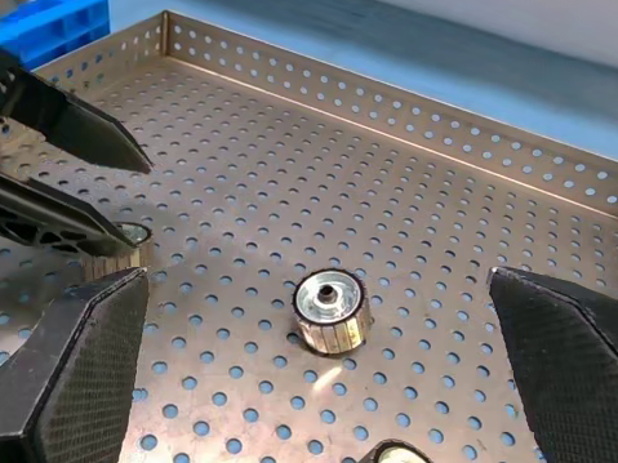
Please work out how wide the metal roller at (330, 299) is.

Somewhere near 32 mm.

